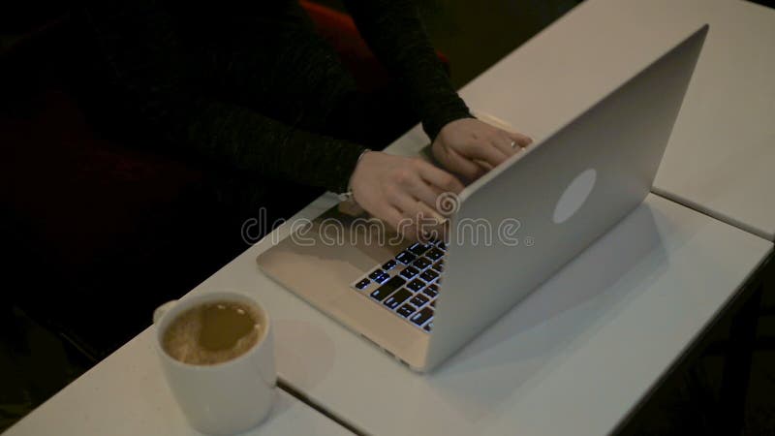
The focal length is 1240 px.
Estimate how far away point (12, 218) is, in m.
1.465
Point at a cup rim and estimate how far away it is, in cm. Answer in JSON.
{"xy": [205, 298], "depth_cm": 102.7}
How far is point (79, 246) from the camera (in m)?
1.429
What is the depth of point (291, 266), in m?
1.170
